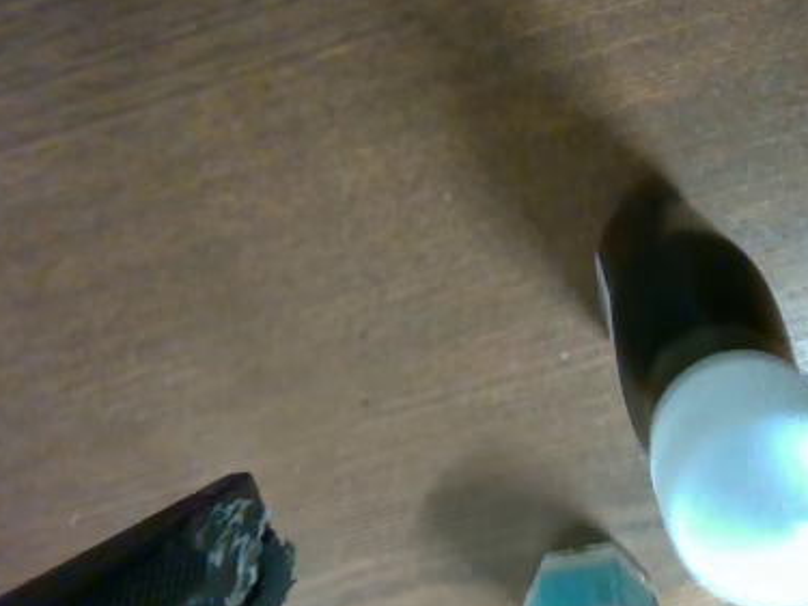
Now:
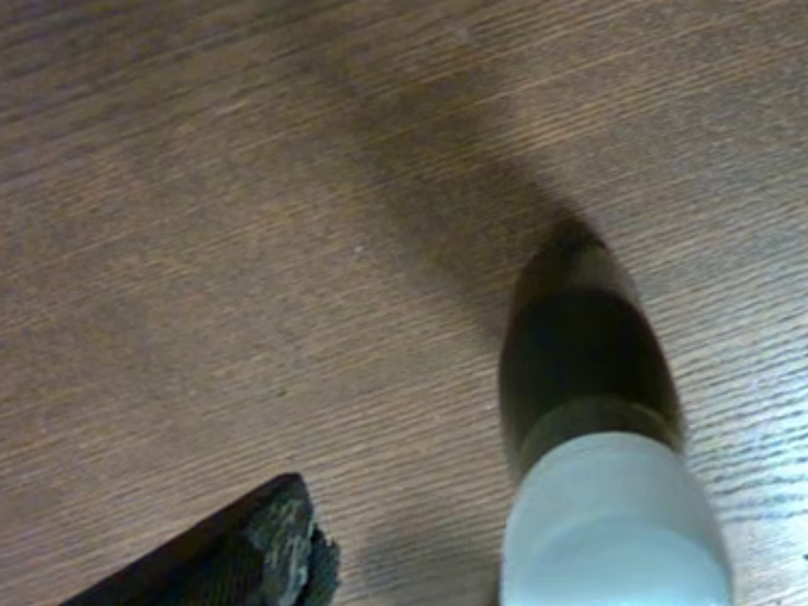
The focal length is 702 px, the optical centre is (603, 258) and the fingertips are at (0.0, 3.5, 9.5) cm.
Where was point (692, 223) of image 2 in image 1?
[770, 184]
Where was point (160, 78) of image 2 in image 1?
[266, 20]
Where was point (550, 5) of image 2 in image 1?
out of view
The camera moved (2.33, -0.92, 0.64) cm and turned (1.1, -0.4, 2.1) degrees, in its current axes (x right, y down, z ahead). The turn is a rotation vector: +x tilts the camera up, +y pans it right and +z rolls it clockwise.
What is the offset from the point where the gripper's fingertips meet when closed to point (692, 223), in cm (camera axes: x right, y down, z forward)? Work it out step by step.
Match in image 1: (770, 184)
Lens distortion: small
With the camera's turn undone = (770, 184) rotated by (-1.1, 0.4, -2.1) degrees = (772, 191)
Parallax in x = 772 - 692 = 80 px
Pixels from centre = 772 - 603 = 169 px
Depth = (focal length × move right - pixels from centre × move ahead) / parallax = (702 × 2.33 - 169 × 0.64) / 80 = (1635.66 - 108.16) / 80 = 1527.5 / 80 = 19.1 cm
Right of the camera = (x - centre x) × depth / focal length = (692 - 603) × 19.1 / 702 = 2.4 cm
Down from the camera = (y - centre y) × depth / focal length = (223 - 258) × 19.1 / 702 = -1.0 cm
Offset = (right, down, depth) - fingertips = (2.4, -1.0, 19.1) - (0.0, 3.5, 9.5) = (2.4, -4.5, 9.6) cm
Is that point where the fingertips would close? no
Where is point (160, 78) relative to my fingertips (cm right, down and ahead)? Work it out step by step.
Match in image 1: (266, 20)
Lens distortion: small
With the camera's turn undone = (266, 20) rotated by (-1.1, 0.4, -2.1) degrees = (266, 48)
Parallax in x = 266 - 160 = 106 px
Pixels from centre = 266 - 603 = -337 px
Depth = (focal length × move right - pixels from centre × move ahead) / parallax = (702 × 2.33 - (-337) × 0.64) / 106 = (1635.66 - (-215.68)) / 106 = 1851.34 / 106 = 17.5 cm
Right of the camera ≈ -11.2 cm
Down from the camera ≈ -4.5 cm
Offset = (right, down, depth) - fingertips = (-11.2, -4.5, 17.5) - (0.0, 3.5, 9.5) = (-11.2, -8.0, 8.0) cm
Is that point where the fingertips would close? no
